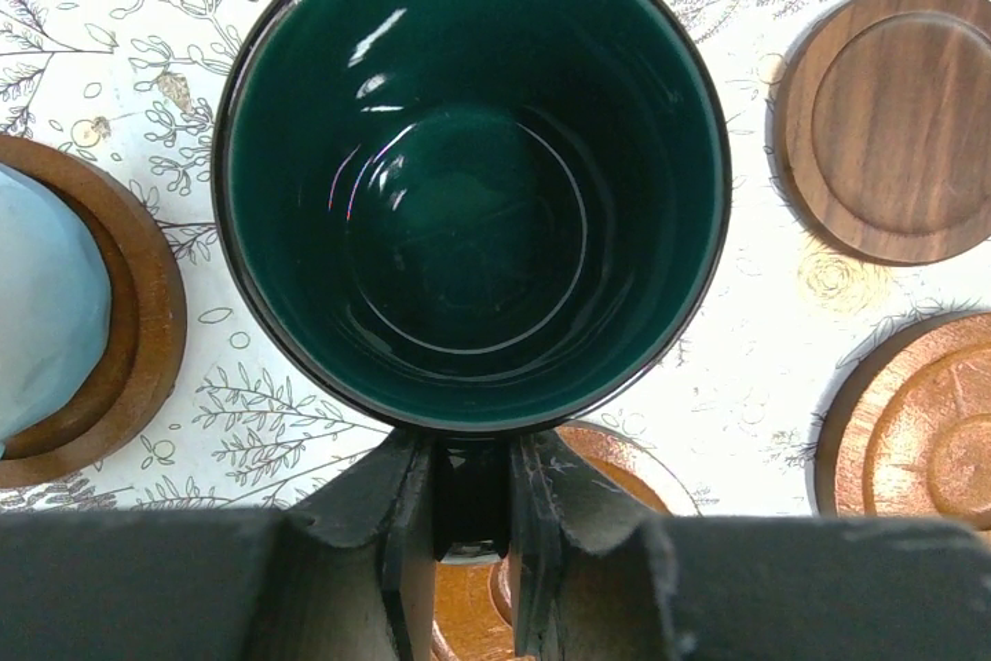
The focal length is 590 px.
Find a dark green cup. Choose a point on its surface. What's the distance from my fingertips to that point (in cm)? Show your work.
Where the fingertips would meet: at (481, 411), depth ≈ 14.9 cm
Dark green cup: at (472, 157), depth ≈ 13.8 cm
Forward = object depth - fingertip depth = 13.8 - 14.9 = -1.1 cm
Right of the fingertips ≈ -0.2 cm
Down from the fingertips ≈ -6.0 cm
Straight-line distance = √(forward² + right² + down²) = √((-1.1)² + (-0.2)² + (-6.0)²) = 6.1 cm
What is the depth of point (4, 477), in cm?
18.4
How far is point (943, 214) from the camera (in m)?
0.193
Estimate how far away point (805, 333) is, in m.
0.201
